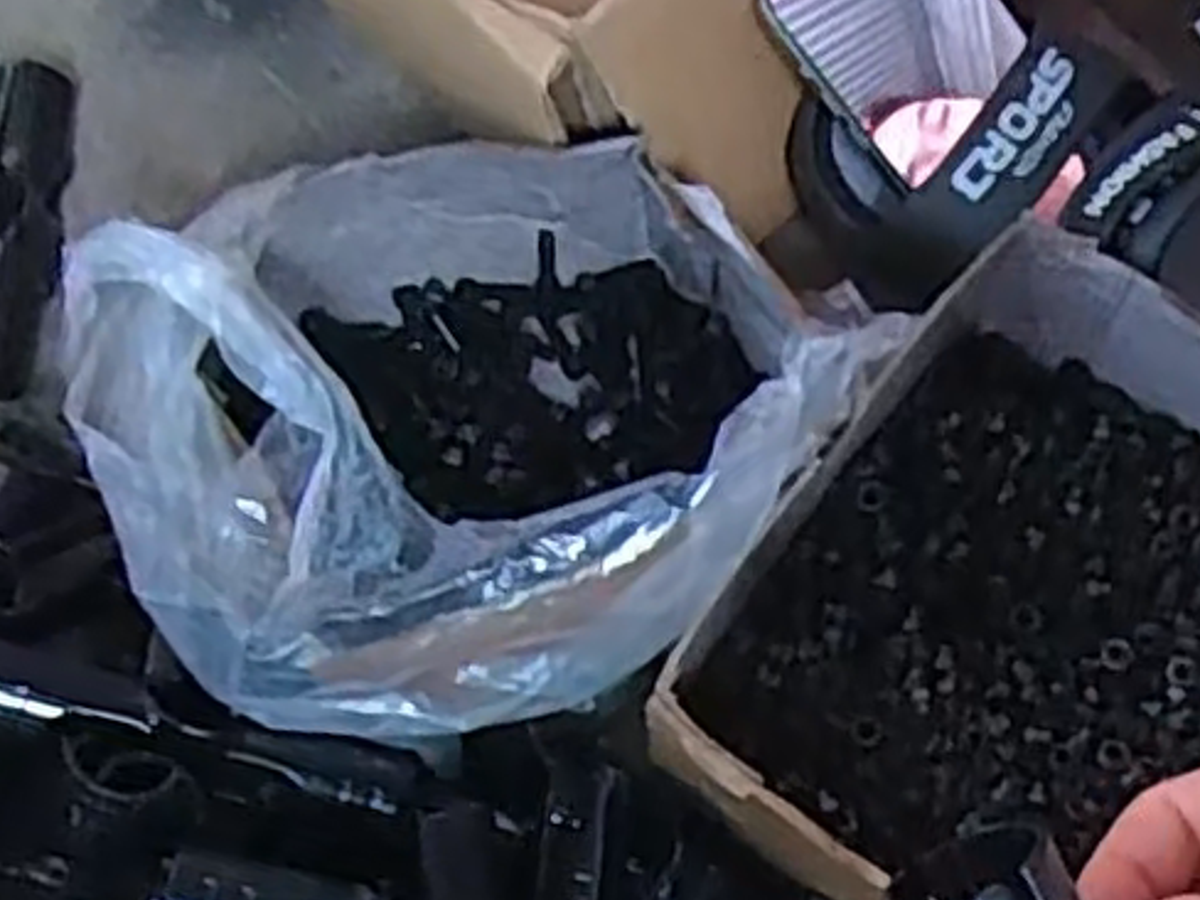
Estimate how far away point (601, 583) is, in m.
0.418
